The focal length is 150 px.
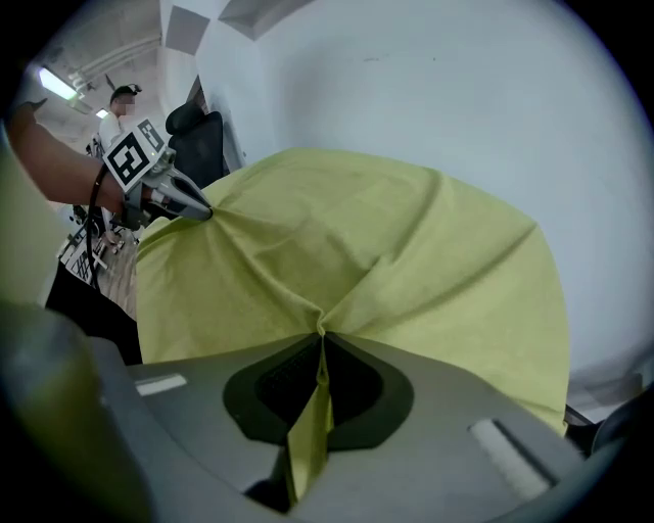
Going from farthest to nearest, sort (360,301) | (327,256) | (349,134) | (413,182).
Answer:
(349,134) > (413,182) > (327,256) > (360,301)

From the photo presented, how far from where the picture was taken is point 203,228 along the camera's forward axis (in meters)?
0.227

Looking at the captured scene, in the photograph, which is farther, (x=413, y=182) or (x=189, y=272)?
(x=413, y=182)

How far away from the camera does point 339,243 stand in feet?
0.548

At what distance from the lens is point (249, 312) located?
141mm

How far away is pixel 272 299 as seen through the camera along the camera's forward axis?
5.71 inches

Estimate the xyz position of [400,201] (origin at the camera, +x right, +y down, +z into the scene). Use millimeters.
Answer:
(110, -84, 209)

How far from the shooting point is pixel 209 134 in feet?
1.732

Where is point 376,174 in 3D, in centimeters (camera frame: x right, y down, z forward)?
(10.1, -16.8, 27.9)

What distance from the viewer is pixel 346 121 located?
0.419m

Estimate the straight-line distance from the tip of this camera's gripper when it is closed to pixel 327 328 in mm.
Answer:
24

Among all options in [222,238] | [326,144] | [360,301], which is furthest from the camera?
[326,144]

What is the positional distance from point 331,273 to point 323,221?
0.250ft

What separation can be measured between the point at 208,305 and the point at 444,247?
0.275 m

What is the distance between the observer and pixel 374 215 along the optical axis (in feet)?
0.639

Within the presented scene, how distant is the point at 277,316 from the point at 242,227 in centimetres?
15.0

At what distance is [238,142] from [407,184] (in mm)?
823

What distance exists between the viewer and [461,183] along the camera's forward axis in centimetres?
26.5

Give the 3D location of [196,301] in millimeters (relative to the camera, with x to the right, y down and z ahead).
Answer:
(-154, 52, 148)

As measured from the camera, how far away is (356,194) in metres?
0.231

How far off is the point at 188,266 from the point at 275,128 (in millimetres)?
833

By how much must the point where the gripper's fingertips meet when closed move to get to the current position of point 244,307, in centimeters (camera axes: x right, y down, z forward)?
(-7.7, -0.1, 3.7)

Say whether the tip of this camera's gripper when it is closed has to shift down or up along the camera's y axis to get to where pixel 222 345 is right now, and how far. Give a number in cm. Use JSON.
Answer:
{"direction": "down", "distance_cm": 3.9}

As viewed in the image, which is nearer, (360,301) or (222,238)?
(360,301)

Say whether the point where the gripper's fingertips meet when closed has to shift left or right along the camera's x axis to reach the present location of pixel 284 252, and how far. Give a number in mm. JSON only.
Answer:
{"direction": "left", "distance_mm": 41}

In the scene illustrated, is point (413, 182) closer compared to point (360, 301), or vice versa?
point (360, 301)

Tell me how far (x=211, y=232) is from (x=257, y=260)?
128 millimetres
